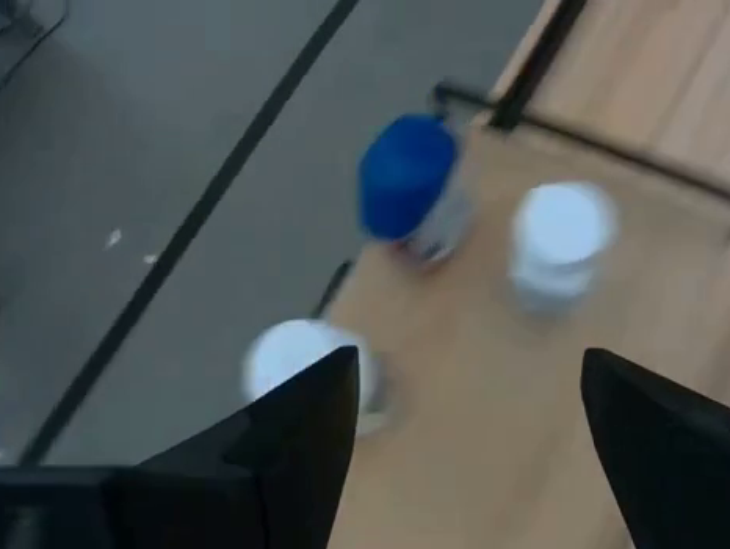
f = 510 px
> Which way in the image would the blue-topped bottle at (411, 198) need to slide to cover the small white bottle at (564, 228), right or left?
right
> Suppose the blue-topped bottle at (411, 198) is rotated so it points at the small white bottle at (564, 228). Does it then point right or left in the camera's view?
right
